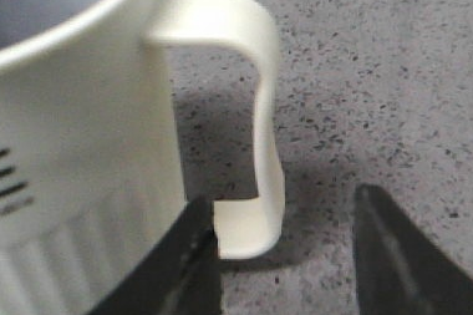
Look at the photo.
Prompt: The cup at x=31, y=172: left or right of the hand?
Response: Left.

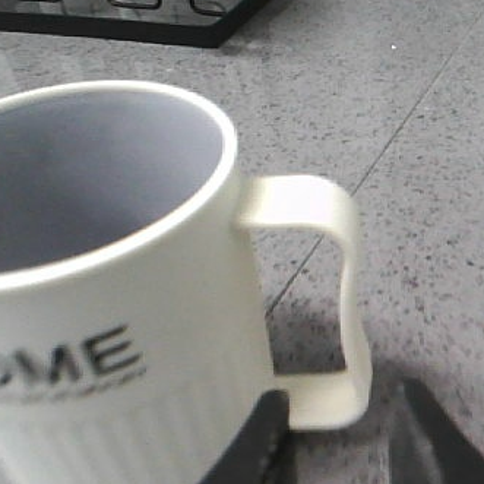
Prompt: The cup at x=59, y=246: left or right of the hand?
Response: Left.

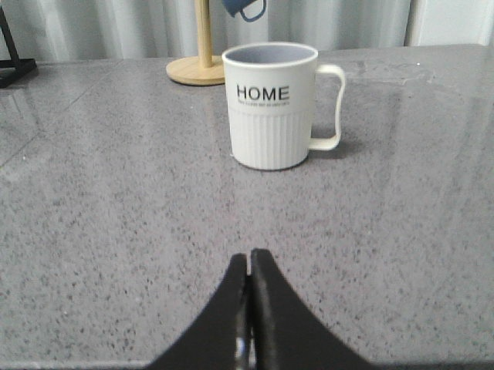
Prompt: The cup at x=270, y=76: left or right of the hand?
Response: Right.

